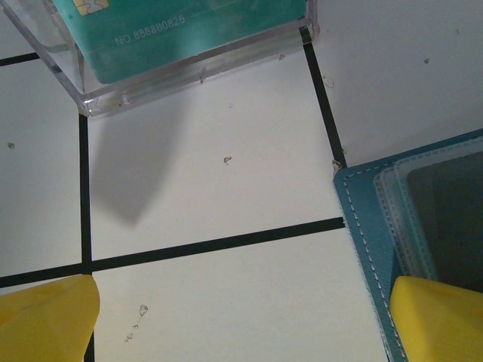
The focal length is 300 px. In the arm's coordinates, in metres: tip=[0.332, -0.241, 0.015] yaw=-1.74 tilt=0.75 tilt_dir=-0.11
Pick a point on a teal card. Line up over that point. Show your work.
Teal card: pixel (189, 31)
Spot straight below the gripper: (245, 289)
Offset right in the image ≈ -0.020 m
Offset up in the image ≈ 0.093 m
Image right, in the arm's axes = (cos(yaw), sin(yaw)) = (cos(-1.74), sin(-1.74)) = (-0.168, -0.986)
Image up, in the arm's axes = (-sin(yaw), cos(yaw)) = (0.986, -0.168)
Move = offset right · image right + offset up · image up = -0.020 · (-0.168, -0.986) + 0.093 · (0.986, -0.168) = (0.095, 0.004) m
New position = tip + move = (0.332, -0.241) + (0.095, 0.004) = (0.427, -0.237) m
Length of the move = √(0.095² + 0.004²) = 0.095 m
Lined up to begin with (within 0.02 m)? 0.095 ≥ 0.02, so no
